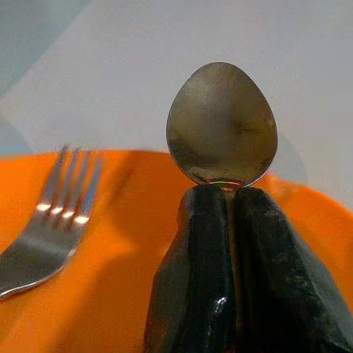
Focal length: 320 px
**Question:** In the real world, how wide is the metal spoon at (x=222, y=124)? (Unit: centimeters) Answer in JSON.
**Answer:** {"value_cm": 4.6}

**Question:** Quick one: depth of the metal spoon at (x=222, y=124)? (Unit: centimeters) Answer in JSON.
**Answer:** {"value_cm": 12.1}

